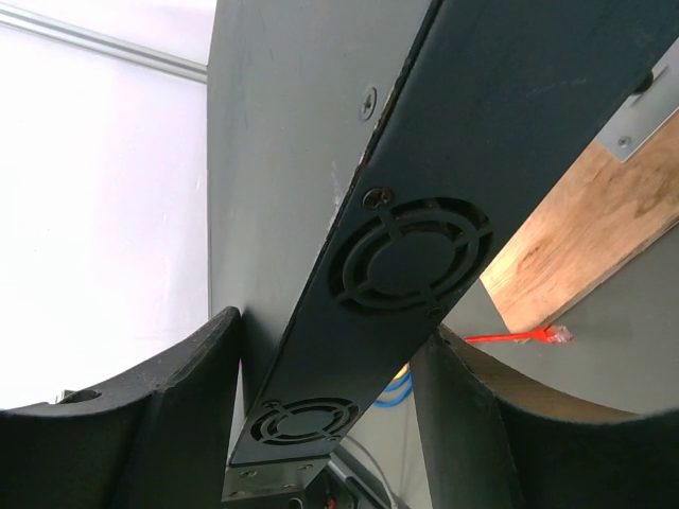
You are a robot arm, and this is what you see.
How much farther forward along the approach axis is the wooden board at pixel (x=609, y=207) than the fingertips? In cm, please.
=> 16.4 cm more.
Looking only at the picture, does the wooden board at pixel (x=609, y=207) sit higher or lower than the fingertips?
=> The wooden board at pixel (x=609, y=207) is higher in the picture.
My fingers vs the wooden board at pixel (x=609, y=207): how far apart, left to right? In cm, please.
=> Should be 22.2 cm to the right.
